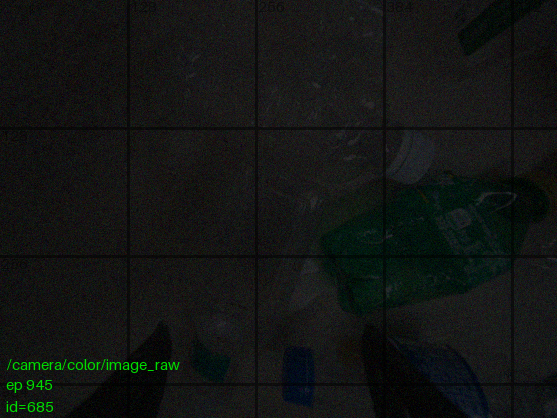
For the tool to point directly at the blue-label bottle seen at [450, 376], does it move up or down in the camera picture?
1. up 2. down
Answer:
2. down
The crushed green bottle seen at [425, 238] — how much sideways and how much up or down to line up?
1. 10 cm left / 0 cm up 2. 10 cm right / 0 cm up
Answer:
2. 10 cm right / 0 cm up
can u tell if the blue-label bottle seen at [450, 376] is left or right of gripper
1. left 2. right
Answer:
2. right
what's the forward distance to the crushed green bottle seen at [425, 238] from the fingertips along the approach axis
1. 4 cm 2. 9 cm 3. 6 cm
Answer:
3. 6 cm
